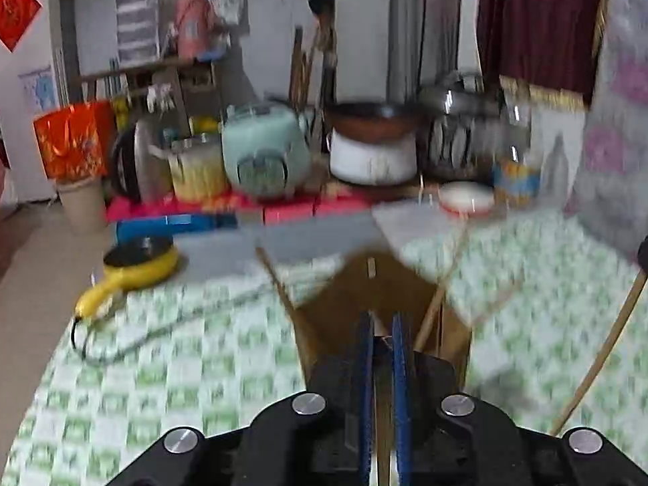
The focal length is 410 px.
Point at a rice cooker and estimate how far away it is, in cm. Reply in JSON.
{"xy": [265, 161], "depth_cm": 88.9}
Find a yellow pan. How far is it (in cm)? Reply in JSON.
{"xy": [141, 261], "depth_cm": 64.3}
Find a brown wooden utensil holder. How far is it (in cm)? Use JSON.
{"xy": [342, 295], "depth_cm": 35.1}
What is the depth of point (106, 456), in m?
0.309
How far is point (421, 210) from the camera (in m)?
0.927
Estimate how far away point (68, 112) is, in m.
1.466
